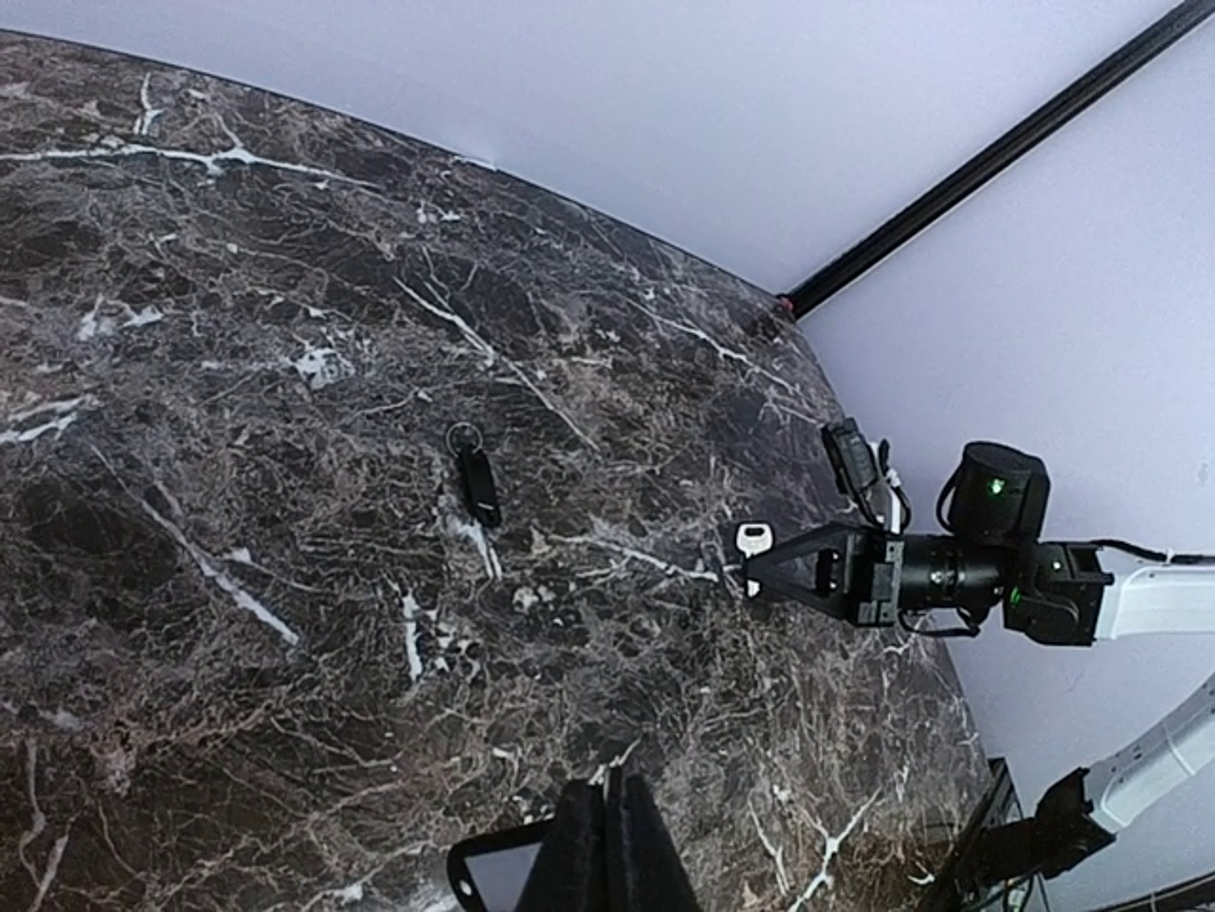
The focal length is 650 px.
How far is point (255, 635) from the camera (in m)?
0.23
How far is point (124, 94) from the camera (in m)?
0.29
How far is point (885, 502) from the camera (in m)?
0.44
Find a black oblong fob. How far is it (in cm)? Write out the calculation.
Position in the image: (475, 464)
Opposite edges: (469, 446), (488, 528)
Size in pixels = sqrt((488 - 469)**2 + (528 - 446)**2) = 84 px
True size ~ 4.6 cm
Distance from the camera = focal length * true size / size in pixels = 650 * 4.6 / 84 = 35.6 cm
